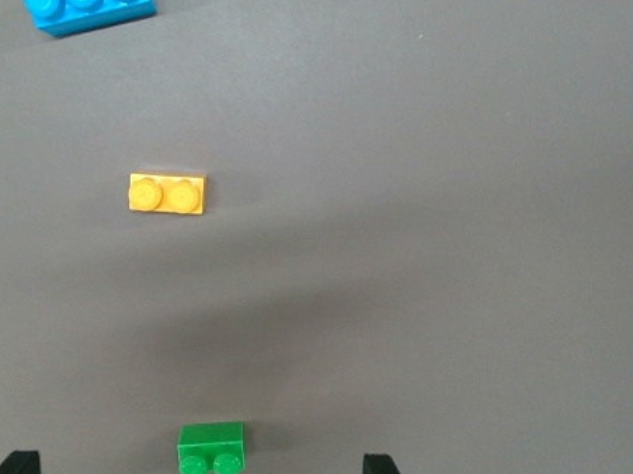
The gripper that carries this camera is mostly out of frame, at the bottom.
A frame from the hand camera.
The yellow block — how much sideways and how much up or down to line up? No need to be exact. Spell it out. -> Left four centimetres, up nine centimetres
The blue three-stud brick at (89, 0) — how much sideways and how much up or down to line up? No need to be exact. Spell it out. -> Left ten centimetres, up twenty-four centimetres
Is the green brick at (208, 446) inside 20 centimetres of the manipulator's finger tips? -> No
